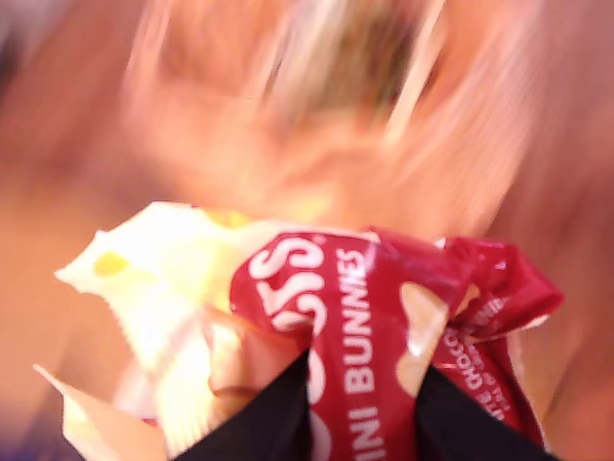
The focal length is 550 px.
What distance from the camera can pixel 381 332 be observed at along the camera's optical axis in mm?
91

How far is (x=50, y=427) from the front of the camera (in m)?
0.314

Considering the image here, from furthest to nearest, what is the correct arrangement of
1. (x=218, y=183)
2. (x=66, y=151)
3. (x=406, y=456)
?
(x=66, y=151)
(x=218, y=183)
(x=406, y=456)

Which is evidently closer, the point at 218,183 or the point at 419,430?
the point at 419,430

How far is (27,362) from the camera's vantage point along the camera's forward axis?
32.7cm

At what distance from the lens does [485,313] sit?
0.405ft

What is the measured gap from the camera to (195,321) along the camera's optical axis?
111 millimetres

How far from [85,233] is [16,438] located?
0.156 meters

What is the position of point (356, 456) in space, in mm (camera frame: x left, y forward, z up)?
(-8, 85, -35)

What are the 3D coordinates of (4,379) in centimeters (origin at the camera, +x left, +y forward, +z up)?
(16.9, 32.2, -8.4)

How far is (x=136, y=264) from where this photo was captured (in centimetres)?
12.1

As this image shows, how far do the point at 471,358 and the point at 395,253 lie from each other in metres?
0.035

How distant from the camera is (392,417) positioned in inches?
3.40

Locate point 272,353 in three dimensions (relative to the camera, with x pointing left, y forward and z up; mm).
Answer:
(6, 104, -23)

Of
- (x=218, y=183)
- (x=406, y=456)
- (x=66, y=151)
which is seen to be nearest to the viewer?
(x=406, y=456)

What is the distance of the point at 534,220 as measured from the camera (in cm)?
35.0

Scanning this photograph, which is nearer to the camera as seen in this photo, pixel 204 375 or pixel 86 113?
pixel 204 375

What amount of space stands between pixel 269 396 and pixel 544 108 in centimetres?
35.9

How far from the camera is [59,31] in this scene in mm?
549

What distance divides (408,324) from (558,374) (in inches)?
9.74

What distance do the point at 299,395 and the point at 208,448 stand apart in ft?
0.060
